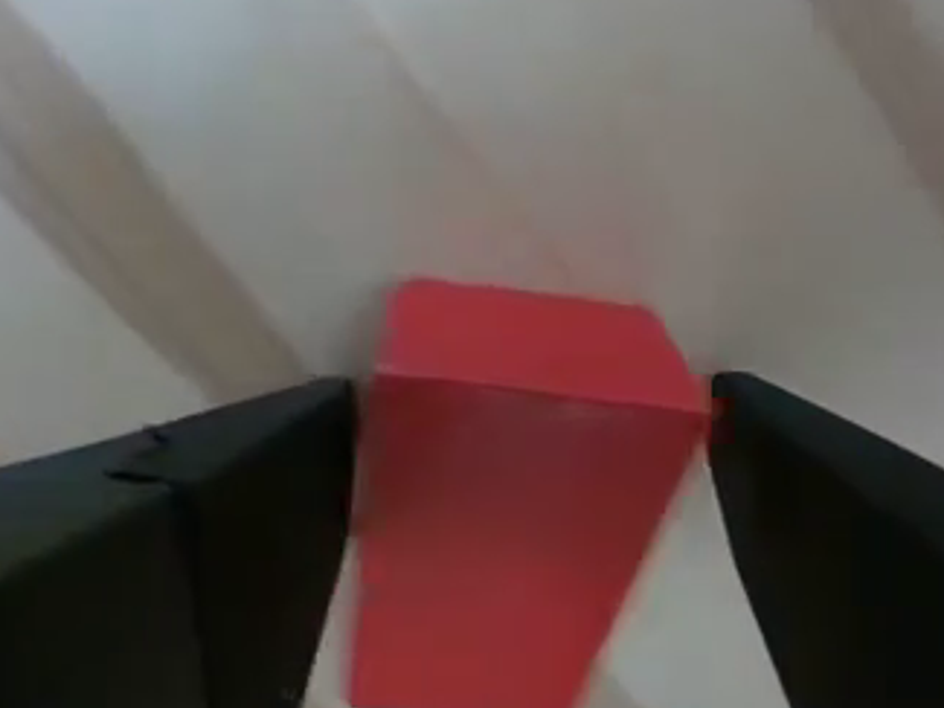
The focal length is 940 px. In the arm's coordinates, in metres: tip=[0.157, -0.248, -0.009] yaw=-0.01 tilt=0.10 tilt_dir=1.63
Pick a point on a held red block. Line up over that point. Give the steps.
Held red block: at (521, 523)
Spot straight below the gripper: (529, 420)
Error right in the image ≈ -0.002 m
Error up in the image ≈ -0.005 m
Image right, in the arm's axes = (cos(yaw), sin(yaw)) = (cos(-0.01), sin(-0.01)) = (1.000, -0.010)
Image up, in the arm's axes = (-sin(yaw), cos(yaw)) = (0.010, 1.000)
Move = error right · image right + error up · image up = -0.002 · (1.000, -0.010) + (-0.005) · (0.010, 1.000) = (-0.002, -0.005) m
New position = tip + move = (0.157, -0.248) + (-0.002, -0.005) = (0.155, -0.253) m
Distance to move = √((-0.002)² + (-0.005)²) = 0.005 m
Already lined up (within 0.02 m)? 0.005 < 0.02, so yes
